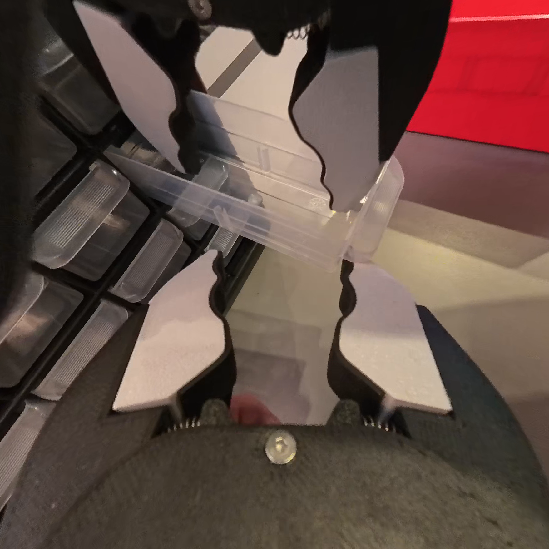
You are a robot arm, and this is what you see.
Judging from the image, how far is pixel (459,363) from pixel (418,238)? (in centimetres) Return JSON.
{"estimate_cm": 17.9}
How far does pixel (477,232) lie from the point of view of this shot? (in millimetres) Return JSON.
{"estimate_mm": 206}
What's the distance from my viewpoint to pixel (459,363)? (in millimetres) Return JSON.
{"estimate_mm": 68}
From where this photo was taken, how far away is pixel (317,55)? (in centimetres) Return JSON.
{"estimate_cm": 6.9}
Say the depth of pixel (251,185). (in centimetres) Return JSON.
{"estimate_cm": 17.2}
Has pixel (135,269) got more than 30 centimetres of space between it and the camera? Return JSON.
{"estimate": false}
